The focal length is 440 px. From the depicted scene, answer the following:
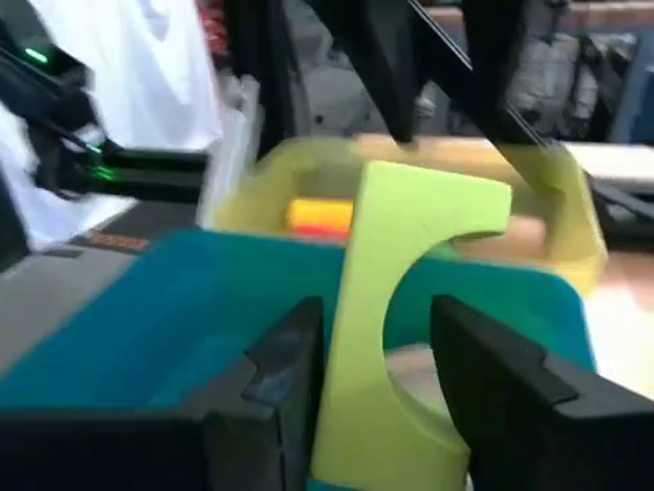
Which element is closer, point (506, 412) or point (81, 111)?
point (506, 412)

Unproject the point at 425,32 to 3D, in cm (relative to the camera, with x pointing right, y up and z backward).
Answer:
(5.8, 12.6, -26.0)

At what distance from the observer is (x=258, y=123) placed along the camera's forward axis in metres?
0.333

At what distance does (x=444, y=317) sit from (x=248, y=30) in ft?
0.959

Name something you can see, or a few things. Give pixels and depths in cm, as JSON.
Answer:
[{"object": "yellow-green arch block", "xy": [365, 287], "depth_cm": 8.0}, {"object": "teal tray", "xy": [168, 314], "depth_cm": 22.9}, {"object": "yellow tray", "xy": [563, 205], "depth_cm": 25.5}]

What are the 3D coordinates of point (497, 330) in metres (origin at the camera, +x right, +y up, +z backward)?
(0.032, -0.016, -0.082)

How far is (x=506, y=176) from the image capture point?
0.288 m

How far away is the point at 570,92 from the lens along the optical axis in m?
2.212

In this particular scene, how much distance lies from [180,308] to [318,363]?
17.0 centimetres

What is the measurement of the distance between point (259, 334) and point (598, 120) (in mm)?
2135

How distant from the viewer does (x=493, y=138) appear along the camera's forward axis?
0.280 m

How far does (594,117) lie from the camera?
197.3 cm

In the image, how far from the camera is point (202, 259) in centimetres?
23.3

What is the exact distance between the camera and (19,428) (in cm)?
3.5

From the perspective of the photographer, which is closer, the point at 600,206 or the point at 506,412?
the point at 506,412

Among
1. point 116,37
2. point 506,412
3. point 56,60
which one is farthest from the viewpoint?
point 116,37

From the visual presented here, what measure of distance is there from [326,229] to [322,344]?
0.211m

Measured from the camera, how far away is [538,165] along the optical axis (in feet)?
0.905
